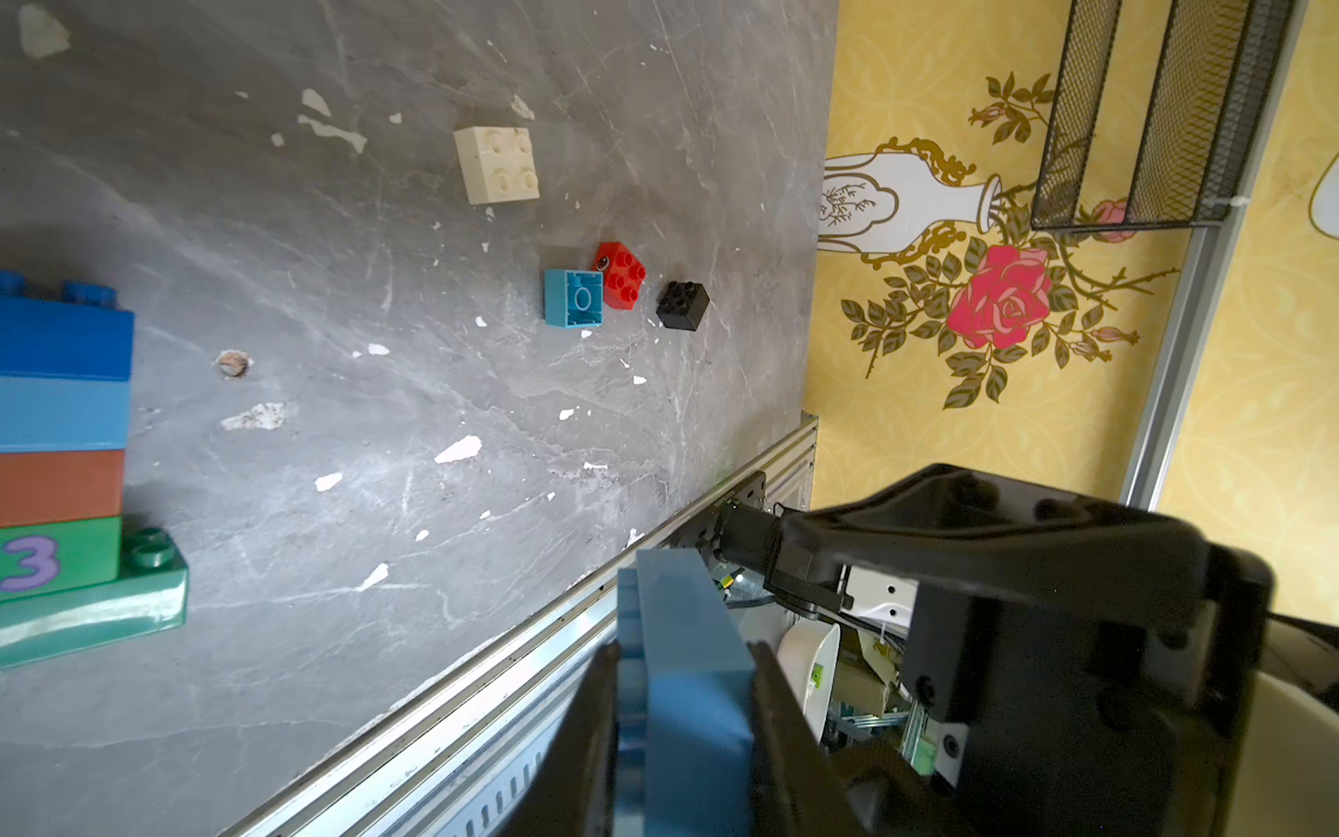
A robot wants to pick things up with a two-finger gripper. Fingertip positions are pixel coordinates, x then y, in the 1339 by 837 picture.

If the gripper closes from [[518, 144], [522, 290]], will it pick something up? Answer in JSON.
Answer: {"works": false, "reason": "misses"}

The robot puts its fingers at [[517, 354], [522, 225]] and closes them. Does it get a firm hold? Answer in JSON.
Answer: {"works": false, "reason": "misses"}

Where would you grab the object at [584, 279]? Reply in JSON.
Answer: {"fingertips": [[561, 355], [569, 239]]}

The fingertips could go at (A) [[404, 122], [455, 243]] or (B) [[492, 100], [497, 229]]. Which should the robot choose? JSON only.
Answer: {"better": "B", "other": "misses"}

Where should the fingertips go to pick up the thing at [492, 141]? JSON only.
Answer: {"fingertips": [[476, 115], [502, 216]]}

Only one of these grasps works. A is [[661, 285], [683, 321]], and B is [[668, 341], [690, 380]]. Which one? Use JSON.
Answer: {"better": "A", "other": "finger_hits_object"}

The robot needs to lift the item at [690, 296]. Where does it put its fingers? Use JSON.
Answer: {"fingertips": [[650, 324], [689, 273]]}

